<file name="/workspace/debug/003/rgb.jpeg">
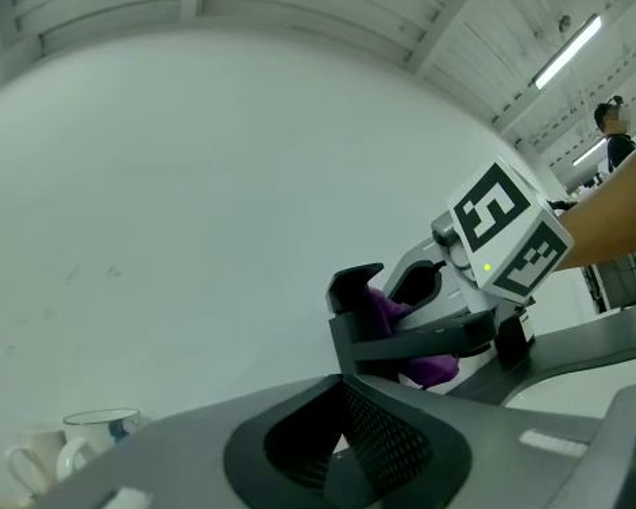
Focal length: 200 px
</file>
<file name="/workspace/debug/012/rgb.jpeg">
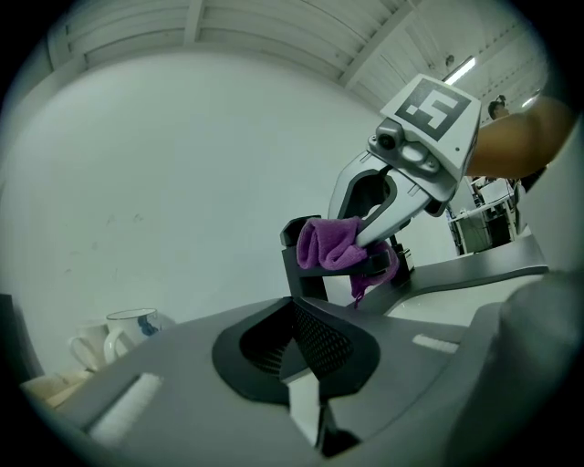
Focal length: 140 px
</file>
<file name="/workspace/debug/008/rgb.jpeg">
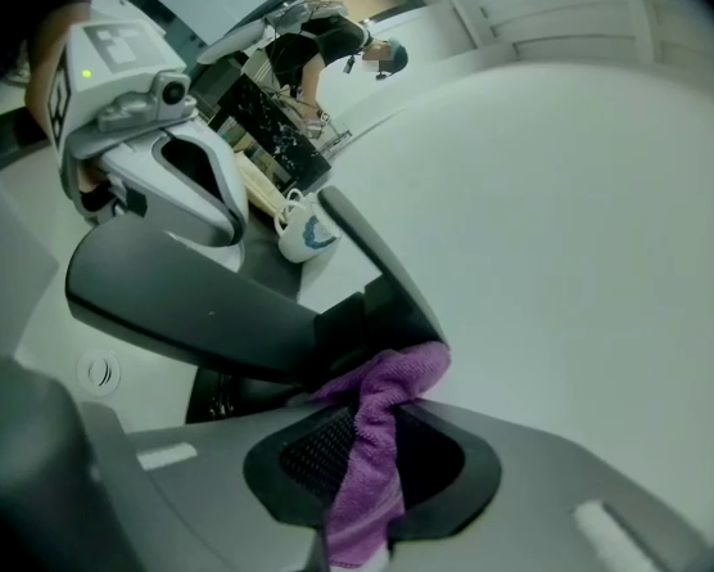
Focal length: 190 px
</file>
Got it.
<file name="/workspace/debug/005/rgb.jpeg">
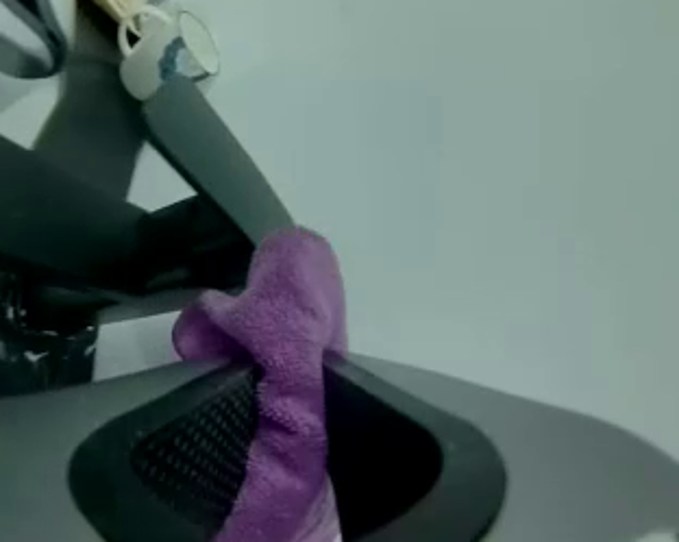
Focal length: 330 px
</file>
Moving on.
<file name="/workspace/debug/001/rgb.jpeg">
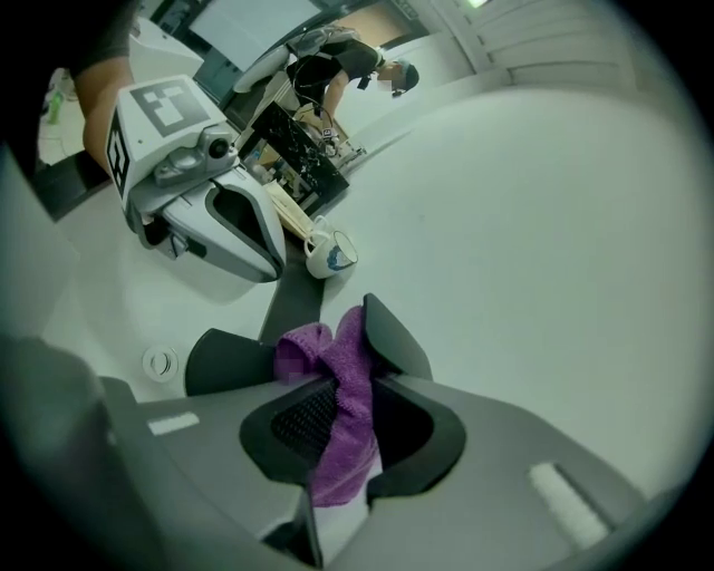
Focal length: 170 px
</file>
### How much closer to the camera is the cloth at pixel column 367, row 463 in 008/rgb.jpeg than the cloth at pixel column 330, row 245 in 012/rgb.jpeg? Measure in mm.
54 millimetres

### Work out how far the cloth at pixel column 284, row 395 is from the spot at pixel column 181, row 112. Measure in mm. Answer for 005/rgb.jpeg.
93 millimetres

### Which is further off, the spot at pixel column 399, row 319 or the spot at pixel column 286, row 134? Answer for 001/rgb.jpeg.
the spot at pixel column 286, row 134

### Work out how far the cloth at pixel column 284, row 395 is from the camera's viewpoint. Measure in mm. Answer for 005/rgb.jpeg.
99 millimetres

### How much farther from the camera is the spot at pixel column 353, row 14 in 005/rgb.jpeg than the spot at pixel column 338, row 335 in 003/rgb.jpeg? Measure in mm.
67 millimetres

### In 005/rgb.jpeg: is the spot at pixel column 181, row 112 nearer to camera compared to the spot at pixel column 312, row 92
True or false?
true

